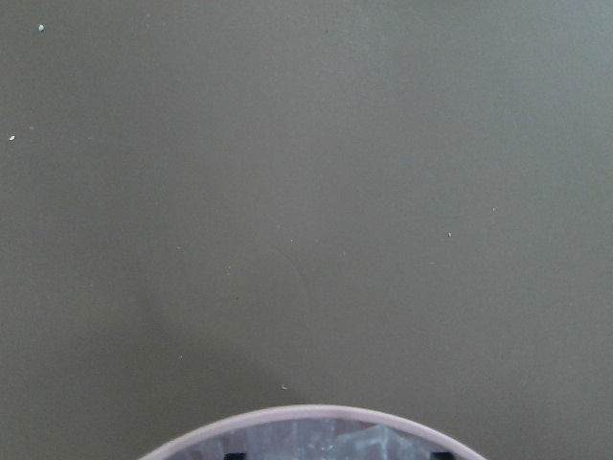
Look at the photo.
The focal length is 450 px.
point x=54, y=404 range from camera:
0.212 m
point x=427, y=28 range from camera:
0.276 m
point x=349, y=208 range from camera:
0.249 m
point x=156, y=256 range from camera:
0.230 m
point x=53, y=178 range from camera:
0.229 m
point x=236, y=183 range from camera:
0.242 m
